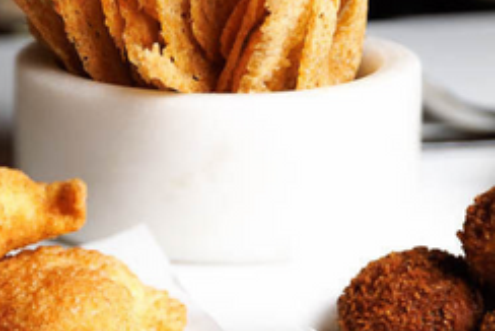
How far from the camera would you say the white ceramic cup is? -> 72.4 cm
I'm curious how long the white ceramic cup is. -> 15.0 cm
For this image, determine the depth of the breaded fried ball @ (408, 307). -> 58.4 cm
